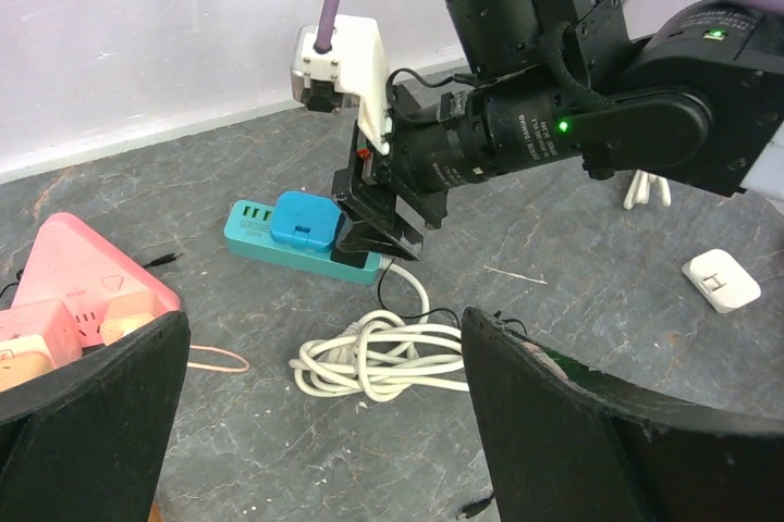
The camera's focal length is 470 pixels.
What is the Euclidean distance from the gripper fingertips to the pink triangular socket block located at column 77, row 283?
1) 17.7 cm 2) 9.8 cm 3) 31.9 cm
3

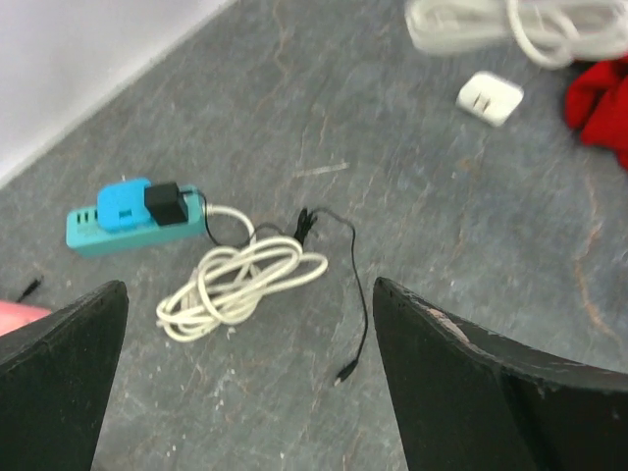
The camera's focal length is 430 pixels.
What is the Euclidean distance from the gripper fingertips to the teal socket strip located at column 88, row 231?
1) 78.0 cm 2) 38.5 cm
2

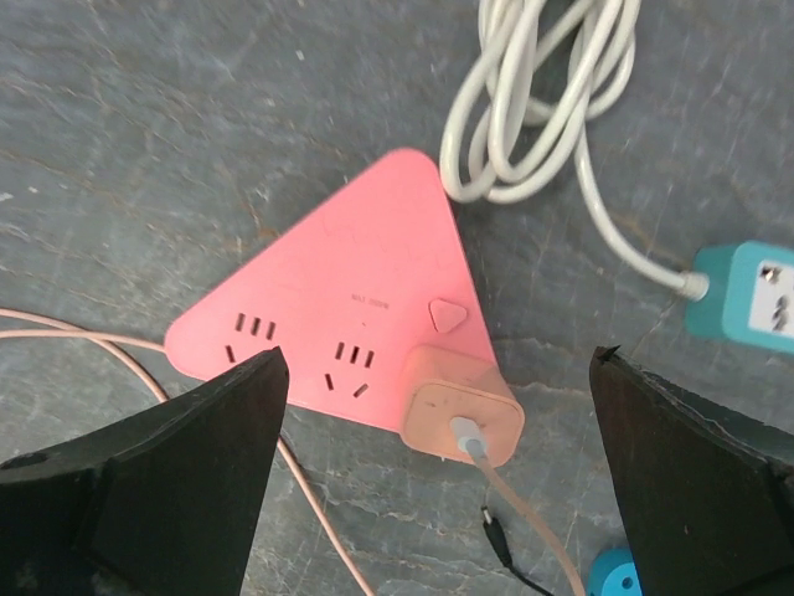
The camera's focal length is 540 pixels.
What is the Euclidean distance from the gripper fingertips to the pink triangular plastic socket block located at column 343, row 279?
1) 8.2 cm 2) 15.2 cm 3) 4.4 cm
1

